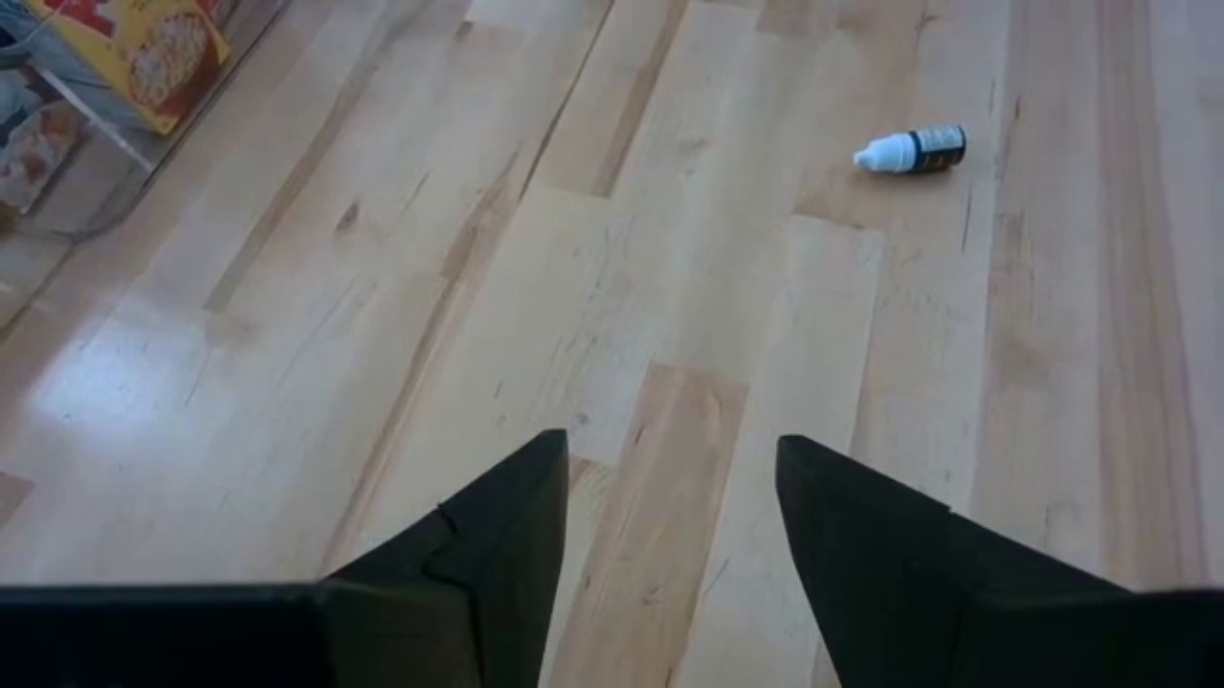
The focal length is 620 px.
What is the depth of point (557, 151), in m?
0.324
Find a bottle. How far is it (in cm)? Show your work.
Position in the image: (915, 151)
Opposite edges: (853, 159), (967, 145)
Span in pixels = √((967 − 853)² + (159 − 145)²) = 115 px
Actual span ≈ 5.1 cm
Depth = focal length × actual span / span in pixels = 620 × 5.1 / 115 = 27.5 cm
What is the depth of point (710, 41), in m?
0.351
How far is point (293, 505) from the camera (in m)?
0.253
